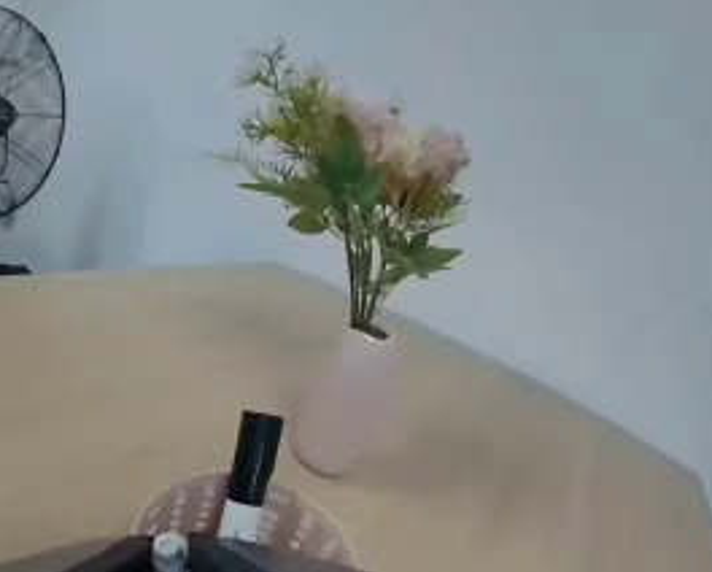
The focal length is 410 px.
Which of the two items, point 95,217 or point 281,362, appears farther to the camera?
point 95,217

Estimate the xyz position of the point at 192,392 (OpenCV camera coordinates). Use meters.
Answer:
(-0.155, 0.106, 0.371)

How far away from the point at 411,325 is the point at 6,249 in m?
2.620

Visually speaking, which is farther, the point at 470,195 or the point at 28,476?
the point at 470,195

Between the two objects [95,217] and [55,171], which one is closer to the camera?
[95,217]

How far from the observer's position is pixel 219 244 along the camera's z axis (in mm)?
1175

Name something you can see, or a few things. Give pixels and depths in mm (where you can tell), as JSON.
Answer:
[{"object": "clear pen holder", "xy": [303, 524]}, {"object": "black-capped pen", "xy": [252, 457], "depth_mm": 154}]

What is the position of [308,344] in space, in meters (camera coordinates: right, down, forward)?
(-0.065, 0.083, 0.591)

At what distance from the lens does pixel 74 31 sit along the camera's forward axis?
1.529 m

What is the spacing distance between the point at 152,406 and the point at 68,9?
231.7 centimetres

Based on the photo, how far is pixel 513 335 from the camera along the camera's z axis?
0.817 m

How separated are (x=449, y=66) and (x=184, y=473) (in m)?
0.874

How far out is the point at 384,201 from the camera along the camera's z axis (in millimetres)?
288

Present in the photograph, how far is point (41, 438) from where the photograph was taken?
227mm

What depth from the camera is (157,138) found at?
1284 mm

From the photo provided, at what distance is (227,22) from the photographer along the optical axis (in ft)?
3.595

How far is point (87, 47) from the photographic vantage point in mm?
1478

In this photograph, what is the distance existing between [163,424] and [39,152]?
4.508ft
